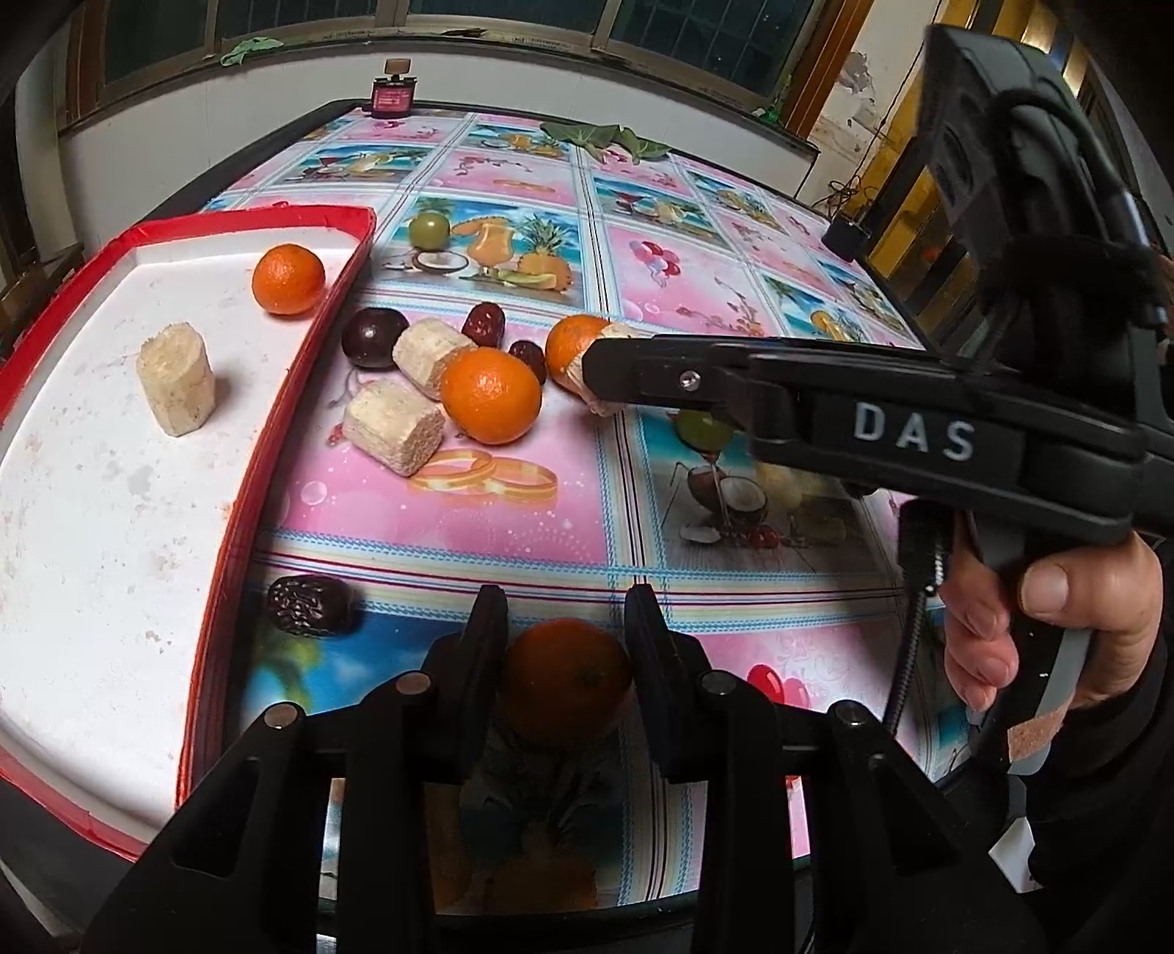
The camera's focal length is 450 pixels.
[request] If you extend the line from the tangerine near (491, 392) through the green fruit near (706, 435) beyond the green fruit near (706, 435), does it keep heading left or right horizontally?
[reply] right
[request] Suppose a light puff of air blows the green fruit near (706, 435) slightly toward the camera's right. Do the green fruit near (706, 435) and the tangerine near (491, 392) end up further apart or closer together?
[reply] further apart
